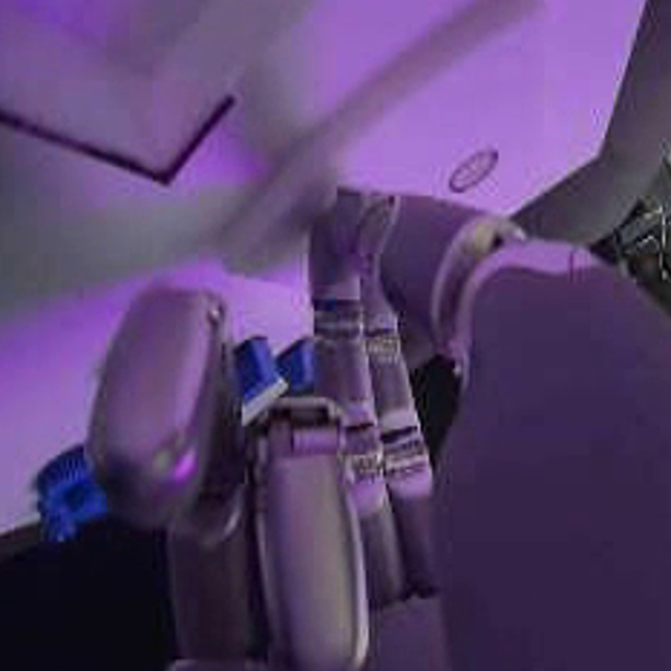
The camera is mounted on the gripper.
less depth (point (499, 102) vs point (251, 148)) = Point (251, 148).
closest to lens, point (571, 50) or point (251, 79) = Point (251, 79).
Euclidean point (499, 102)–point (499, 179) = 6 cm.
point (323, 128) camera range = 10 cm.
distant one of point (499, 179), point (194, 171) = Point (499, 179).
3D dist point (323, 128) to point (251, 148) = 2 cm.
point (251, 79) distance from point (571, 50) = 11 cm.
